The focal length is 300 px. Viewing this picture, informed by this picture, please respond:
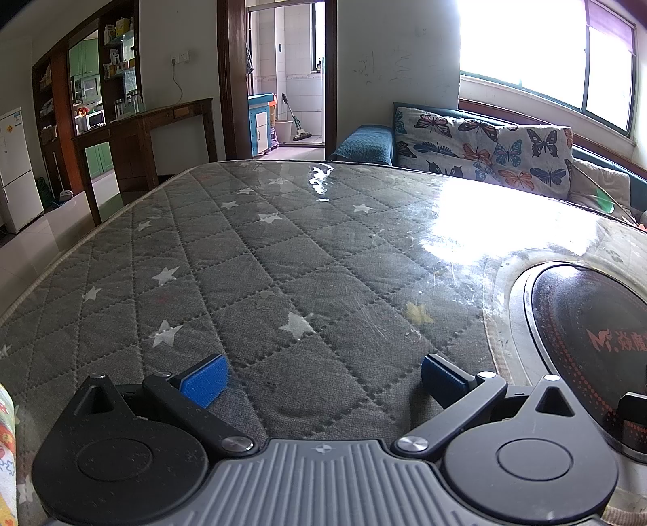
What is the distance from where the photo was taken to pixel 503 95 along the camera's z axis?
1.792 metres

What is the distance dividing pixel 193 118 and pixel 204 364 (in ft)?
7.590

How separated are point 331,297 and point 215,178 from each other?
0.311 meters

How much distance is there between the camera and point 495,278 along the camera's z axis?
21.7 cm

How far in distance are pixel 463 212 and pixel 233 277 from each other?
25.9cm

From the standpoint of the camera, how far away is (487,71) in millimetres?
1780

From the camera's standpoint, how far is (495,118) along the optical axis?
5.226 ft

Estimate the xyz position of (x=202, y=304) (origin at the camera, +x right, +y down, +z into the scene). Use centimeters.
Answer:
(-8.1, 1.6, 18.7)

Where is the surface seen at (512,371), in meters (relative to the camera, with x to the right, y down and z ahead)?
(0.109, 0.053, 0.145)

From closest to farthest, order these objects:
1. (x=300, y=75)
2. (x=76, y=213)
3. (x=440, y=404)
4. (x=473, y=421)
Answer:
(x=473, y=421), (x=440, y=404), (x=76, y=213), (x=300, y=75)

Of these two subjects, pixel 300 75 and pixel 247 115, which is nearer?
pixel 247 115

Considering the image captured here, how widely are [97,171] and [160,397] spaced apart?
13.594 ft

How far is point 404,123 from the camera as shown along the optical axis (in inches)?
57.29

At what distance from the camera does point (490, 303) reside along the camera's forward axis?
0.192 metres

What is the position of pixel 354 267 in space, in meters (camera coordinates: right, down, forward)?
(0.021, -0.009, 0.223)

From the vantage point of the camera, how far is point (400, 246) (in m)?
0.248

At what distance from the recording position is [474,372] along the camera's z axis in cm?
14.5

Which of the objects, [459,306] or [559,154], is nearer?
[459,306]

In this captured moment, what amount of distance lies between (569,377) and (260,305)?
209 mm

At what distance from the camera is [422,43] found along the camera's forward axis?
52.50 inches

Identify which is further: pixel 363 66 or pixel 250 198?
pixel 363 66

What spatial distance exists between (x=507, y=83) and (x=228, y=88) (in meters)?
2.241

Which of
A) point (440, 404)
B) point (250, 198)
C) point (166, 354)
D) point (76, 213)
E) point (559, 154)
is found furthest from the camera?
point (76, 213)
